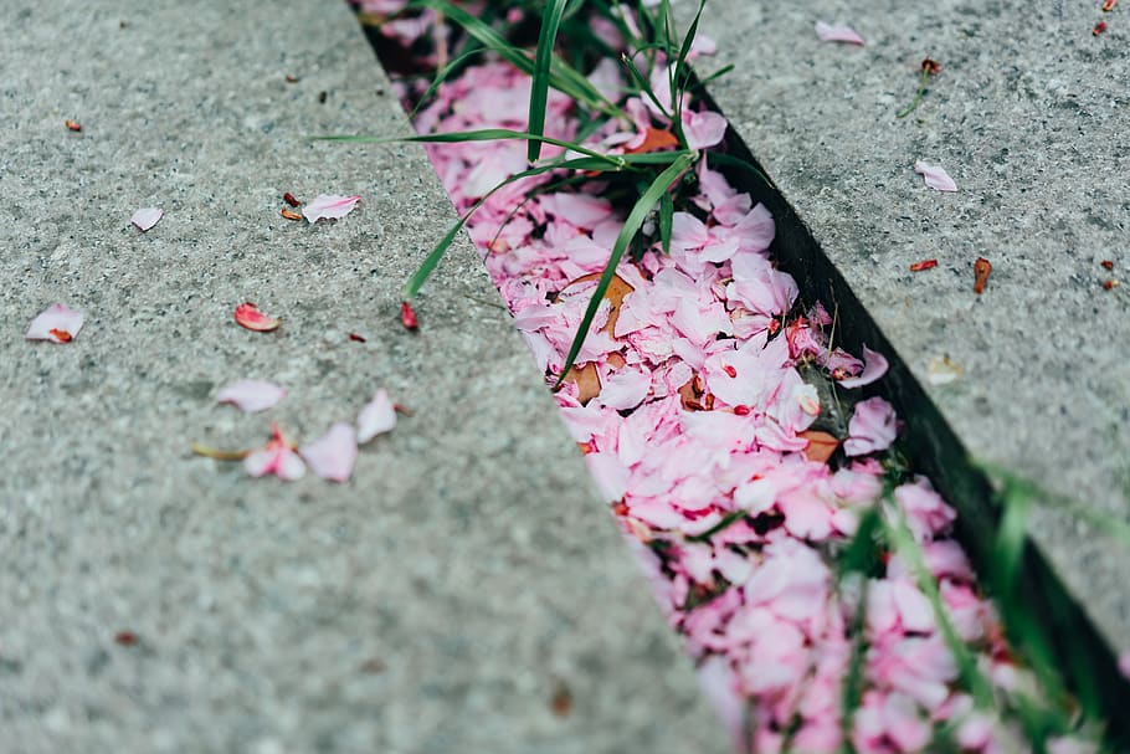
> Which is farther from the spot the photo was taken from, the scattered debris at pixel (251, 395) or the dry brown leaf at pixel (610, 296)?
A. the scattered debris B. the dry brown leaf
B.
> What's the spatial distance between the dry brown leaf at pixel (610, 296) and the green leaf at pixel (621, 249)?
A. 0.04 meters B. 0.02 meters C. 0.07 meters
A.
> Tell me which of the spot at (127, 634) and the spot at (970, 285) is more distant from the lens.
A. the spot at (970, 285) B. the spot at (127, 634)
A.
